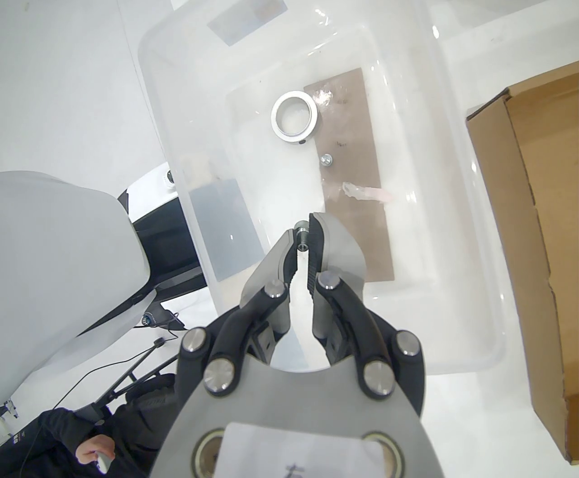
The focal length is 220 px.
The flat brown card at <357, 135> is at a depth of 219 millimetres.
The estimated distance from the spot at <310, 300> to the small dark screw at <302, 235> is 157 millimetres.
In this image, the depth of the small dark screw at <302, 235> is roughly 128 millimetres.
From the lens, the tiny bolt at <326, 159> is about 221 millimetres away.
